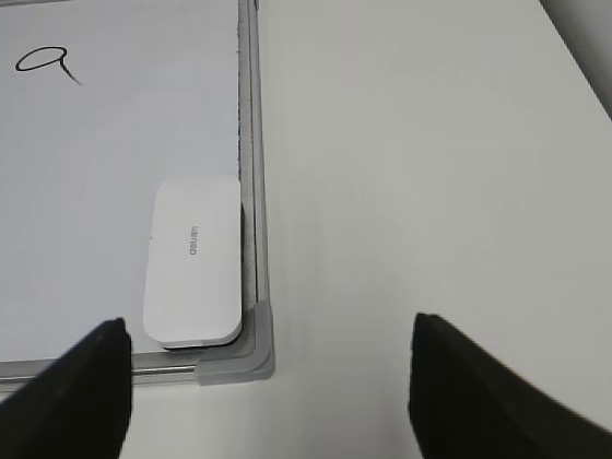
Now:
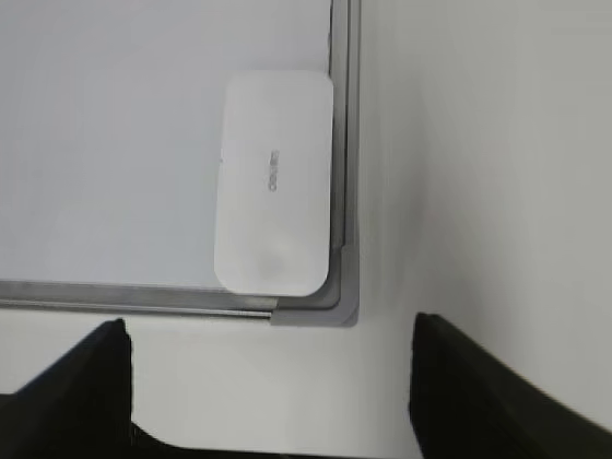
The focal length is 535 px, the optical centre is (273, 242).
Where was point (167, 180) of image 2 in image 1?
[102, 270]
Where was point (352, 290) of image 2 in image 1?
[266, 337]
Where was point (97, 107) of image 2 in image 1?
[44, 221]
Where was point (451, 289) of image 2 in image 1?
[354, 334]
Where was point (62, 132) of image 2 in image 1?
[10, 241]
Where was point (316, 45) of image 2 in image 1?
[228, 166]
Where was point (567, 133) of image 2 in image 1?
[427, 213]
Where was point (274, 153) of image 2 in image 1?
[194, 228]
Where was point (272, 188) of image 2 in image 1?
[193, 252]
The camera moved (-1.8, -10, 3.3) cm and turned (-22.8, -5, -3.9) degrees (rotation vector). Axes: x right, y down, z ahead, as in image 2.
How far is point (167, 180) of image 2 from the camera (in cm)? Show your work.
Same point in image 1: (102, 270)
Lens distortion: small
Corrected for the turn = (102, 270) rotated by (22.8, 5, 3.9) degrees = (149, 40)
Shift in y = 40 − 180 = -140 px
Pixels from centre = 40 − 242 = -202 px
Depth = (focal length × move down − pixels from centre × move ahead) / shift = (535 × (-10) − (-202) × 3.3) / (-140) = (-5350 − (-666.6)) / (-140) = -4683.4 / (-140) = 33.5 cm
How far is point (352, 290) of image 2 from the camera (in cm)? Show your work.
Same point in image 1: (266, 337)
Lens distortion: small
Corrected for the turn = (266, 337) rotated by (22.8, 5, 3.9) degrees = (314, 122)
Shift in y = 122 − 290 = -168 px
Pixels from centre = 122 − 242 = -120 px
Depth = (focal length × move down − pixels from centre × move ahead) / shift = (535 × (-10) − (-120) × 3.3) / (-168) = (-5350 − (-396)) / (-168) = -4954 / (-168) = 29.5 cm
